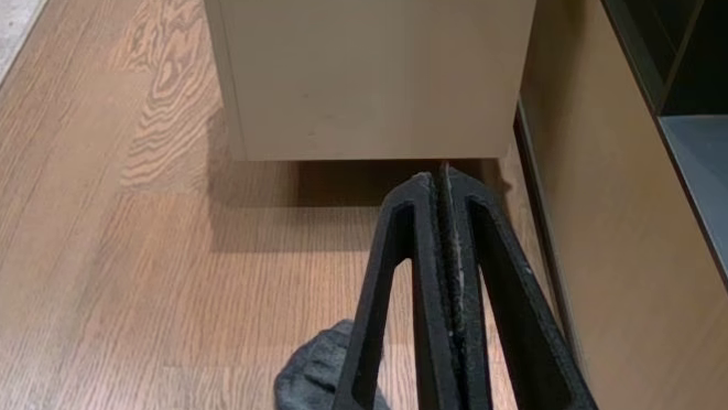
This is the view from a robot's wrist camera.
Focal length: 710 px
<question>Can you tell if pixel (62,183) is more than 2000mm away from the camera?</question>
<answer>no</answer>
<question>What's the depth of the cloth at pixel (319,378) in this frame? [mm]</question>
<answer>812mm</answer>
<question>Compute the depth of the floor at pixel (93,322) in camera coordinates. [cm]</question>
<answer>91.7cm</answer>
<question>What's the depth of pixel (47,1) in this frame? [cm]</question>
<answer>146.3cm</answer>
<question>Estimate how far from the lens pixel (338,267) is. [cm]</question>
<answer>98.3cm</answer>
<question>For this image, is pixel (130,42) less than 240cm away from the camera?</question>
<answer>yes</answer>
